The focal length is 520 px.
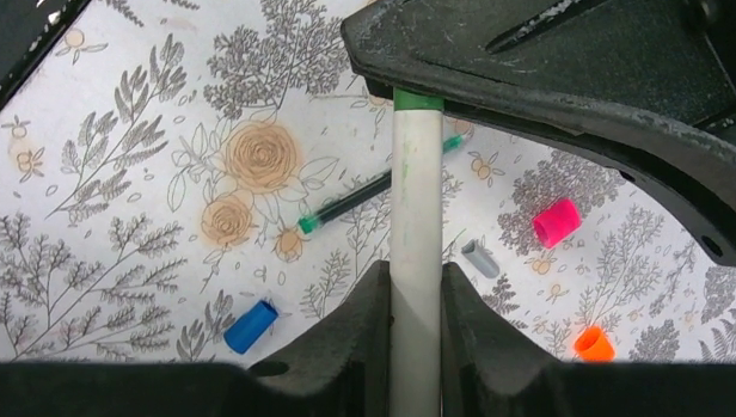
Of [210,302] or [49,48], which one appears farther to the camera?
[210,302]

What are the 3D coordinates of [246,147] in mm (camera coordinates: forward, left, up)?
(297, 67, 34)

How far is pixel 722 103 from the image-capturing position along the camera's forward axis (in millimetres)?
105

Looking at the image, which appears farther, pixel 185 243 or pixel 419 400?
pixel 185 243

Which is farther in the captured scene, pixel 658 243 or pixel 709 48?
pixel 658 243

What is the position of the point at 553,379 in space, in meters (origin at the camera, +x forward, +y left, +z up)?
(0.034, -0.012, -0.012)

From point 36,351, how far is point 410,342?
0.826 feet

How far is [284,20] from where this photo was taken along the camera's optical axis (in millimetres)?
287

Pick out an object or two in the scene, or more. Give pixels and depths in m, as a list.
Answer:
- white-barrelled pen [415,218]: 0.128 m

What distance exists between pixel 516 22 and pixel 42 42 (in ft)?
0.776

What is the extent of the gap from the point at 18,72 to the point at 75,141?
0.038 meters

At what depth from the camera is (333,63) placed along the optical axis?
30.0 centimetres

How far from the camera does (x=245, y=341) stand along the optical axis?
12.17 inches

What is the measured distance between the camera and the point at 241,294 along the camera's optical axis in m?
0.316

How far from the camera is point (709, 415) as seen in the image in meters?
0.030

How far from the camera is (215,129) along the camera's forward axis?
290mm

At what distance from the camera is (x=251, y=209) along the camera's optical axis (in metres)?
0.306
